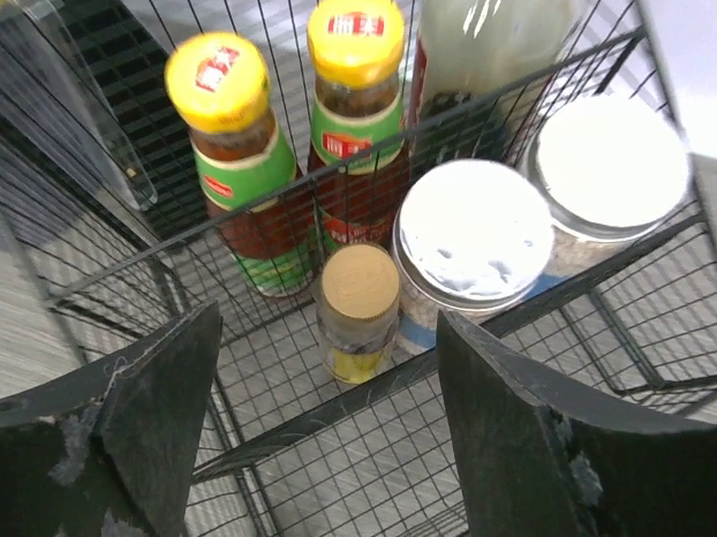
(1) Select the object that is smaller in real life: the silver-lidded jar at [606, 159] or the small tan cap at [362, 280]. Format: JSON
Solution: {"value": "small tan cap"}
(2) Is the shiny lid at [474, 217] wider than 10 centimetres across? Format: JSON
Solution: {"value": false}
(3) Which is it in the photo: is the silver-lidded jar at [606, 159] up or down from the small tan cap at [362, 280]? Format: JSON
Solution: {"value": "up"}
(4) Horizontal direction for moving the silver-lidded jar at [606, 159] to the small tan cap at [362, 280]? (left/right)
Format: JSON
Solution: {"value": "left"}
(5) how far and which way, in camera directions (left/right, up/down, forward/back), is the silver-lidded jar at [606, 159] from the shiny lid at [474, 217]? Give it in centimeters. Count right and down and forward as positive. Format: JSON
Solution: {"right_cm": 5, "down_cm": -2, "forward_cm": 0}
